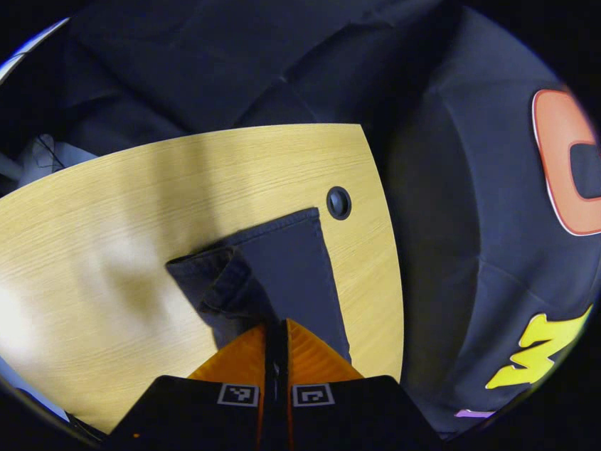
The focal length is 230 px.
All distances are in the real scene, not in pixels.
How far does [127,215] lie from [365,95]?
508mm

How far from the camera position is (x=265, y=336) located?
119 mm

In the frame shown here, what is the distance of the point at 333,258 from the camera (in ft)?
1.18

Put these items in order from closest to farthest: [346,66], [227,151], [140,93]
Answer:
[227,151]
[346,66]
[140,93]

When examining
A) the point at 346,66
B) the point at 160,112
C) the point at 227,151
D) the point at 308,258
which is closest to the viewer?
the point at 227,151

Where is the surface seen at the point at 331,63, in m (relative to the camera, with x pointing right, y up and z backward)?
(0.085, 0.435, -0.406)

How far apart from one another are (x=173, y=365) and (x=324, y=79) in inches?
27.24

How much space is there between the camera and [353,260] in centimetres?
39.1

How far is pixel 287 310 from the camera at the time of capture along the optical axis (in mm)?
293

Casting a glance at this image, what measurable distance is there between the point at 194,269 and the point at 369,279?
32.5 centimetres

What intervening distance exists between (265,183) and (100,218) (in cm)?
21.2

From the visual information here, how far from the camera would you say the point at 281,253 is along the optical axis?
0.29m

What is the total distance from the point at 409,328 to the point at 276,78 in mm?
842

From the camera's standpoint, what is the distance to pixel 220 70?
0.44 metres

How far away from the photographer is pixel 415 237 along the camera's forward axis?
442 millimetres

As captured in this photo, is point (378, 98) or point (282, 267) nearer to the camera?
point (282, 267)

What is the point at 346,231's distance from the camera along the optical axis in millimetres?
382

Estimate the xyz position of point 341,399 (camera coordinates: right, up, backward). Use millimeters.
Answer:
(16, -68, -56)

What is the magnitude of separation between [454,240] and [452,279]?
0.334 ft

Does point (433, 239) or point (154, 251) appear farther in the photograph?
point (433, 239)

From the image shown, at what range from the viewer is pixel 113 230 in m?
0.18

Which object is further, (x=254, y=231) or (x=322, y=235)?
(x=322, y=235)

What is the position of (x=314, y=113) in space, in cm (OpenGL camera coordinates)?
(4.3, 33.6, -53.6)
